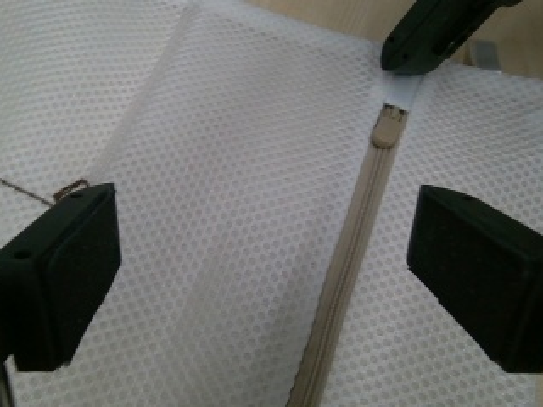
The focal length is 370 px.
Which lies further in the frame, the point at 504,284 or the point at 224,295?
the point at 224,295

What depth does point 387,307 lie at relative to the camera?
0.493 feet

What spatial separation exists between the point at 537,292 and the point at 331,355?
86 mm

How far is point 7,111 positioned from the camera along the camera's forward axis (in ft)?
0.541

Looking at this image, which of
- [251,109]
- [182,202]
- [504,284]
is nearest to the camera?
[504,284]

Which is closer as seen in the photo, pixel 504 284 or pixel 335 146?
pixel 504 284

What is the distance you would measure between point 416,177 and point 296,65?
8.1 centimetres

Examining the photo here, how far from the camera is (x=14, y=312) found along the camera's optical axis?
62 millimetres

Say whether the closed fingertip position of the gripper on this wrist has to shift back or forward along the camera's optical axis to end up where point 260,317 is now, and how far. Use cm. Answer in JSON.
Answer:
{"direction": "forward", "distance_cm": 3.2}

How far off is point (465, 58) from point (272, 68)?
0.102 metres

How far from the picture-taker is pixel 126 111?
17.0cm

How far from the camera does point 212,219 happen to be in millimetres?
156

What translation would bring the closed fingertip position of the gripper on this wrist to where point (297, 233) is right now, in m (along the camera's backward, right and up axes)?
(-0.045, 0.011, -0.011)

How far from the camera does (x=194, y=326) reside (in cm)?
14.0

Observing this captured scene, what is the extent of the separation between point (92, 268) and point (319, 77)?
14.8cm

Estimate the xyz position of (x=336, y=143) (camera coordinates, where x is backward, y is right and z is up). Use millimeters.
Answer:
(-174, 30, 28)

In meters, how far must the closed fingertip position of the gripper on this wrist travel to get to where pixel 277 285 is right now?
0.048

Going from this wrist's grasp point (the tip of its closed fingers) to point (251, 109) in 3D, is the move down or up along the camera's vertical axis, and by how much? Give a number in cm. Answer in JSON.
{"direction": "up", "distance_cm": 4.7}

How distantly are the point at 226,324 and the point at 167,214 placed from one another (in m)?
0.052

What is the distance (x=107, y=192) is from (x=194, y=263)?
0.212ft

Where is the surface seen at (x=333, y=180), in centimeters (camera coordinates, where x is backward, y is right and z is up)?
(-16.7, 2.7, 1.0)

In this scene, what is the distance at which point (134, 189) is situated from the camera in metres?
0.157

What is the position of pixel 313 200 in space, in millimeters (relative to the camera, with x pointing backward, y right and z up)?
(-163, 18, 1)

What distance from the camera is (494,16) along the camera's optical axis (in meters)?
0.213

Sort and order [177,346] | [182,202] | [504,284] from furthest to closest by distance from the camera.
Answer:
[182,202]
[177,346]
[504,284]

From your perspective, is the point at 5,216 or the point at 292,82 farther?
the point at 292,82

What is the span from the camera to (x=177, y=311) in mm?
141
